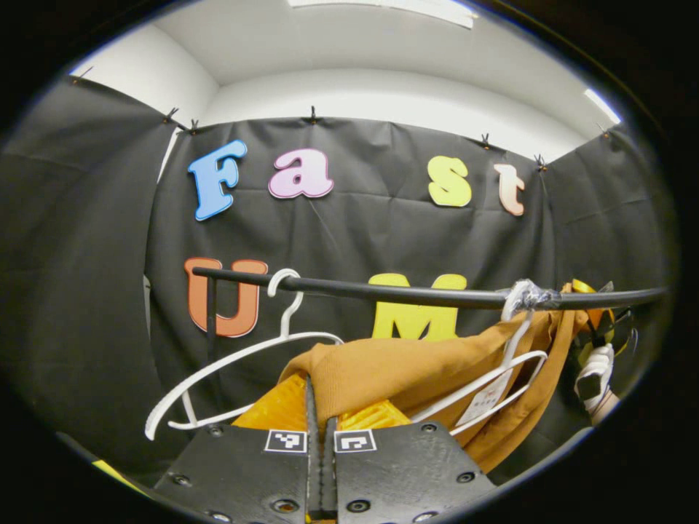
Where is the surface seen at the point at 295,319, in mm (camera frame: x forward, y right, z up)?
(643, -155, -192)

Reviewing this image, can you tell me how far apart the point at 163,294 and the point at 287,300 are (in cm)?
47.1

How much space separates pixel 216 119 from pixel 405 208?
1.443 m

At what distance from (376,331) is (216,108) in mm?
1853

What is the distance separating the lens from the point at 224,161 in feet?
2.222

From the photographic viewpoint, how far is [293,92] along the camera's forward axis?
1.143 meters

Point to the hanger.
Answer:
(499, 371)

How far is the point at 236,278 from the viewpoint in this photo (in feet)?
0.887

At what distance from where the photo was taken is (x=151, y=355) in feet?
1.742

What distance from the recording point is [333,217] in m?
0.691

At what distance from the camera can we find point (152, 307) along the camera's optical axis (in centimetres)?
60.7

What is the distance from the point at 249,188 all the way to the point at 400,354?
74.3 cm

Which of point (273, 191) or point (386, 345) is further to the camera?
point (273, 191)

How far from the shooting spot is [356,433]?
0.062m

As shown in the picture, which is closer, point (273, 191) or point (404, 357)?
point (404, 357)

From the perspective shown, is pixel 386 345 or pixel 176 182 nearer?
pixel 386 345

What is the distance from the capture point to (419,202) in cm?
71.8

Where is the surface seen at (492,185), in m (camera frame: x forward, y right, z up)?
(0.737, 0.564, 0.336)
